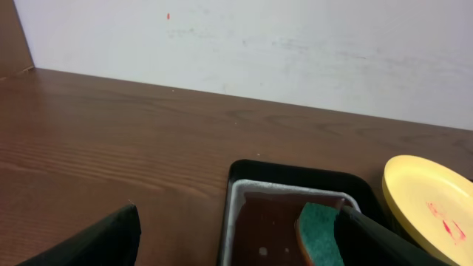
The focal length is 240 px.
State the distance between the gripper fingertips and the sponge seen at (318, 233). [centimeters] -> 21.0 centimetres
